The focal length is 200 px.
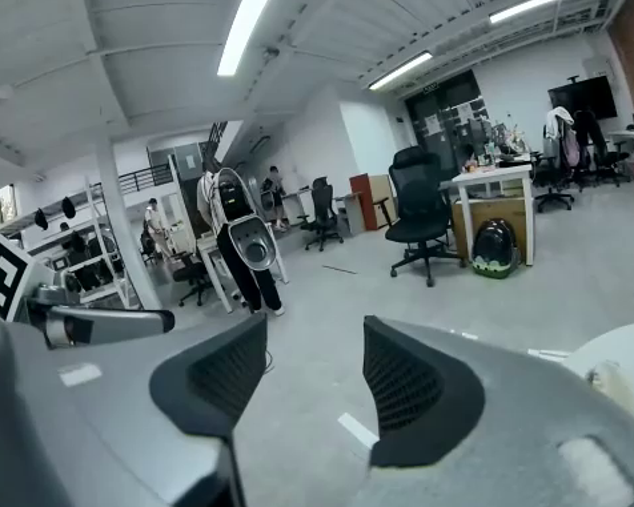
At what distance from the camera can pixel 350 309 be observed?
1.57m

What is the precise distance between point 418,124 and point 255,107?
362.1cm

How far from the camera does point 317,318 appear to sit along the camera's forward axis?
159.0 centimetres

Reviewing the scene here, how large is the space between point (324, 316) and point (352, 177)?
8.117 ft

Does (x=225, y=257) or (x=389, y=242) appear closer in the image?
(x=225, y=257)

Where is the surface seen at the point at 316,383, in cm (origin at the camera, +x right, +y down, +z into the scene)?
(-0.1, 69.9, 102.7)

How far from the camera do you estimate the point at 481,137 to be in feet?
5.22

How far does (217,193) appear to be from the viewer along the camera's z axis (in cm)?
140.4

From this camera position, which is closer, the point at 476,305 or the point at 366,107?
the point at 476,305

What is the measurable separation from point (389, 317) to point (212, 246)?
1681 mm

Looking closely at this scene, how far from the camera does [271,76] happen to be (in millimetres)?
1938

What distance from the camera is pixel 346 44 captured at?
1.81m

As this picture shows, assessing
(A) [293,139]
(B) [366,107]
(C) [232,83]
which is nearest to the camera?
(C) [232,83]

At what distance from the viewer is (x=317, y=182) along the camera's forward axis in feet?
9.40

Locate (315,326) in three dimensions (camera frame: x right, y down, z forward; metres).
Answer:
(-0.014, 0.544, 1.499)

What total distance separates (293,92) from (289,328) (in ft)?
11.76

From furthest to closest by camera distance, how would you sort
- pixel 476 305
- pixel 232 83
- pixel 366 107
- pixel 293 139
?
pixel 293 139
pixel 366 107
pixel 232 83
pixel 476 305

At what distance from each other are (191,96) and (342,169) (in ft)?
8.83

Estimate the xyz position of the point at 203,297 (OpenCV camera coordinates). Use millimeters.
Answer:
(-1534, 641, 2574)

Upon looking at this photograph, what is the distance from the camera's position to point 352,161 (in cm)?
311.1

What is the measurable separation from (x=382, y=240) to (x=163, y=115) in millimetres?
3712

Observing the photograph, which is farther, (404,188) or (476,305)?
(404,188)

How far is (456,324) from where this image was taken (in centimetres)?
106.1
